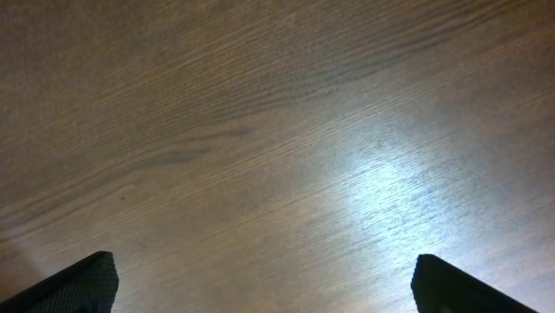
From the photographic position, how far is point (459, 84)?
0.25 metres

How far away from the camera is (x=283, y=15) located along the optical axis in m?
0.22

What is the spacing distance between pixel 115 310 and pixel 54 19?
0.840 ft

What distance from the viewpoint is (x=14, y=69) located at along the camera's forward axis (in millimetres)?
204

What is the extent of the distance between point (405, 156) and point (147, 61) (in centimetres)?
22.2

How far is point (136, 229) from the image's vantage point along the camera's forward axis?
26.0 centimetres

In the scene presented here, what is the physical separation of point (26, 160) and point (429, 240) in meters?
0.36

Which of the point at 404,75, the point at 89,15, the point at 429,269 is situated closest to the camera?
the point at 429,269

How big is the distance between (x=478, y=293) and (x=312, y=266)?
242mm

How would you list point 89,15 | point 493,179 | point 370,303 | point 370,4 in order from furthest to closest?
point 370,303 > point 493,179 > point 370,4 > point 89,15

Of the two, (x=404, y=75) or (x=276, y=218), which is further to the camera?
(x=276, y=218)

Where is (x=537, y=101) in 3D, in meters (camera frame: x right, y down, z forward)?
(0.221, -0.047, 0.269)

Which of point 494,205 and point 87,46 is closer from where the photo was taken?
point 87,46

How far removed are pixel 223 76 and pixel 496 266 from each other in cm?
34.0

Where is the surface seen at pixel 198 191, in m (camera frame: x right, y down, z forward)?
(-0.066, 0.029, 0.255)

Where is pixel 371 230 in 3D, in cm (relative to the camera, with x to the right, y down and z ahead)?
(8.9, 7.0, 29.4)

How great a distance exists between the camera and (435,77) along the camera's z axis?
0.25 m

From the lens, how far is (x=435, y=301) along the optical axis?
85 millimetres

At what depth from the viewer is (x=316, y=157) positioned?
25.9 centimetres

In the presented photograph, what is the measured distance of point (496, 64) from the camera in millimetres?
253

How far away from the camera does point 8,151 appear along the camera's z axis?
0.22m

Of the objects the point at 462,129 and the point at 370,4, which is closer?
the point at 370,4

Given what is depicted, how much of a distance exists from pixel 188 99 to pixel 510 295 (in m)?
0.40
